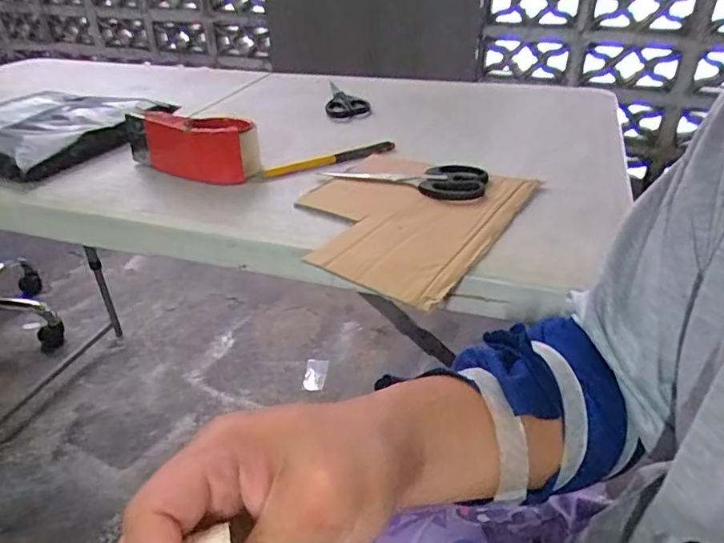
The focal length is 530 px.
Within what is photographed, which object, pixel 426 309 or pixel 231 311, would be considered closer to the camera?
pixel 426 309

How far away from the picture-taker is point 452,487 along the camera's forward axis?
0.908 feet

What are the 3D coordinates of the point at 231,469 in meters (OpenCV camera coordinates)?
(-0.049, 0.075, 0.199)

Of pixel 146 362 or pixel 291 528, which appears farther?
pixel 146 362

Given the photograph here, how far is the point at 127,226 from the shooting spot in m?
0.521

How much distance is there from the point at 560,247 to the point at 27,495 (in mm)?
1276

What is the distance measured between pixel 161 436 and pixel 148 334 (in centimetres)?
46.2

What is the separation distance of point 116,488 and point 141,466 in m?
0.068

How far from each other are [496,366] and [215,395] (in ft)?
3.978

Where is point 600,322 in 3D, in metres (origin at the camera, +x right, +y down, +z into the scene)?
(0.142, 0.030, 0.316)

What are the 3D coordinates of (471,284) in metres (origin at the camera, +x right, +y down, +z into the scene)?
(0.087, 0.010, 0.419)

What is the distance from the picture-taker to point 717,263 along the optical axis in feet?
0.781

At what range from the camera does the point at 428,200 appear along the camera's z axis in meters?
0.521

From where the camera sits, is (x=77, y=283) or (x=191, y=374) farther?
(x=77, y=283)

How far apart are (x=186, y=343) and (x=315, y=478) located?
59.83 inches

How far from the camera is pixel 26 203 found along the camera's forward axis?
56.5 centimetres

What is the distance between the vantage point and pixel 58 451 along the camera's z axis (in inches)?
49.80

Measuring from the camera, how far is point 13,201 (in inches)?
22.53

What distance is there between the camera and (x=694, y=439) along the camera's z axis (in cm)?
24.1

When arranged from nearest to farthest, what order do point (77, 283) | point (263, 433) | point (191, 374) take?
point (263, 433), point (191, 374), point (77, 283)

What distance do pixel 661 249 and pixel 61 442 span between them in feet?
4.625

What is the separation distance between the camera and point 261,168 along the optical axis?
60.8 cm

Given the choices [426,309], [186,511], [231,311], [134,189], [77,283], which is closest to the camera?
[186,511]
